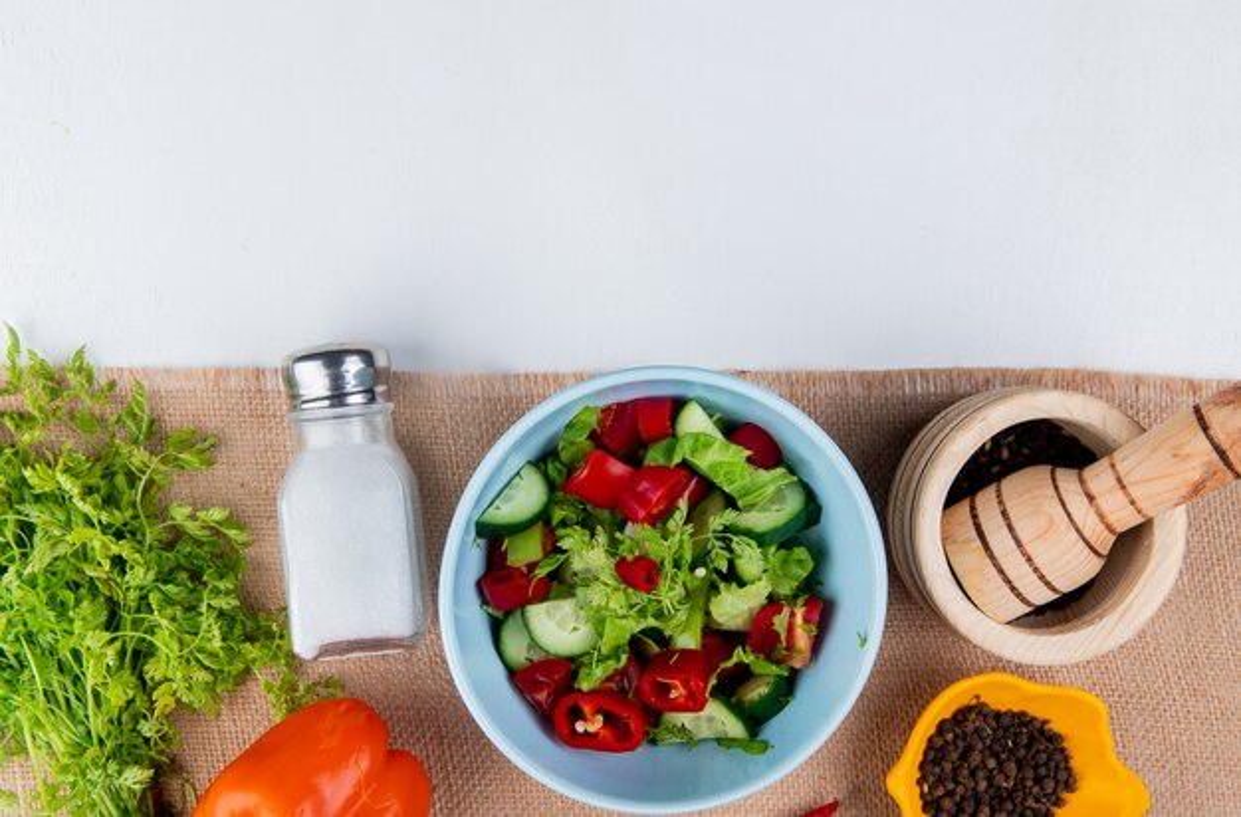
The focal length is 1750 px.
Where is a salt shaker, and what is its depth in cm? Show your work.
Location: (347, 510)
Edges: (336, 344), (359, 653)
Size in pixels = √((359 − 336)² + (653 − 344)²) = 310 px
Actual size ≈ 10.5 cm
Depth = focal length × actual size ÷ size in pixels = 1750 × 10.5 ÷ 310 = 59.3 cm
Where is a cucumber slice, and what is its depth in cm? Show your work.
Location: (712, 722)
Edges: (661, 718), (752, 726)
Size in pixels = √((752 − 661)² + (726 − 718)²) = 91 px
Actual size ≈ 3.0 cm
Depth = focal length × actual size ÷ size in pixels = 1750 × 3.0 ÷ 91 = 57.7 cm
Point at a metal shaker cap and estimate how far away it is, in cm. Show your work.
Location: (338, 375)
Edges: (284, 379), (389, 371)
Size in pixels = √((389 − 284)² + (379 − 371)²) = 105 px
Actual size ≈ 3.5 cm
Depth = focal length × actual size ÷ size in pixels = 1750 × 3.5 ÷ 105 = 58.3 cm
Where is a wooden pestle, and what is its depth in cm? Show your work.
Location: (1085, 506)
Edges: (958, 578), (1240, 423)
Size in pixels = √((1240 − 958)² + (578 − 423)²) = 322 px
Actual size ≈ 10.2 cm
Depth = focal length × actual size ÷ size in pixels = 1750 × 10.2 ÷ 322 = 55.4 cm
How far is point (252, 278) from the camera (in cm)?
62.3
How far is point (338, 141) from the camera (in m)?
0.622
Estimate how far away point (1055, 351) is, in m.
0.633
